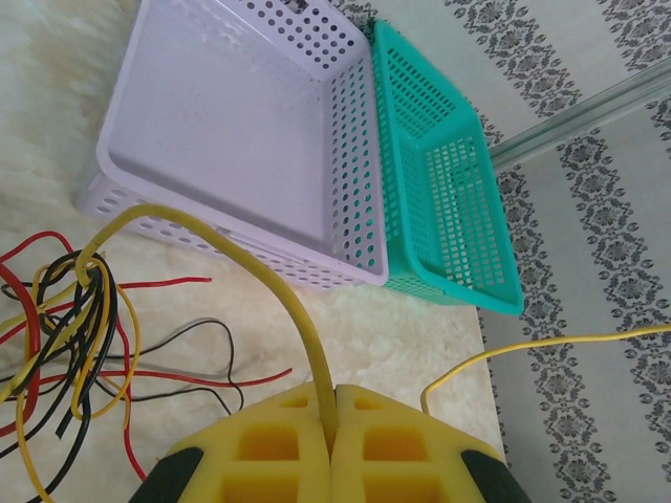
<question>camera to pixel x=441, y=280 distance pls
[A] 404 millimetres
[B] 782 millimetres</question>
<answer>A</answer>
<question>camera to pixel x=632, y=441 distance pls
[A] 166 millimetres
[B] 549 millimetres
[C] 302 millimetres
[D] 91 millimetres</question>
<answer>B</answer>
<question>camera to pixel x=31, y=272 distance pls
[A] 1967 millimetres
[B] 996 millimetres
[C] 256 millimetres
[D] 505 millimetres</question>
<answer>C</answer>
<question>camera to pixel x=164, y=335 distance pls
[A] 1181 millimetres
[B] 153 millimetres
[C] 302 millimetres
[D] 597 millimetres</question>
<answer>C</answer>
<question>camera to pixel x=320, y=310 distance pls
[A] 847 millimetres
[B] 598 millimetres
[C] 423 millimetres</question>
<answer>C</answer>
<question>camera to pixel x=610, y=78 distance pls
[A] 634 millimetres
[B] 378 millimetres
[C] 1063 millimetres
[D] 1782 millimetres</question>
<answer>A</answer>
